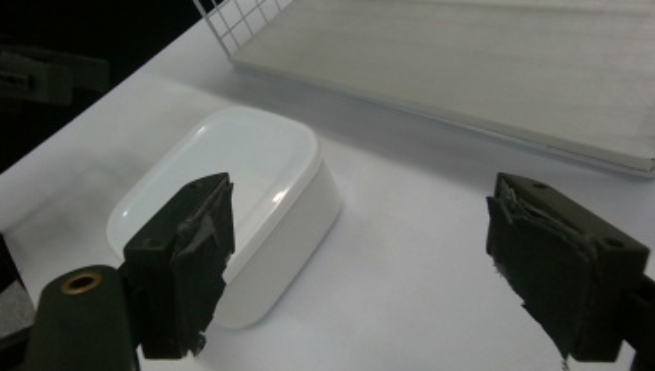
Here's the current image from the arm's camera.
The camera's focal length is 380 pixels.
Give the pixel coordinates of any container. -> (x=288, y=239)
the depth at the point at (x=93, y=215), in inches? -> Somewhere near 13.9 inches.
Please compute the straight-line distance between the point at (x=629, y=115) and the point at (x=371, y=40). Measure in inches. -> About 8.4 inches.
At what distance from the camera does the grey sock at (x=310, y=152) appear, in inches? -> I can't see the grey sock here.
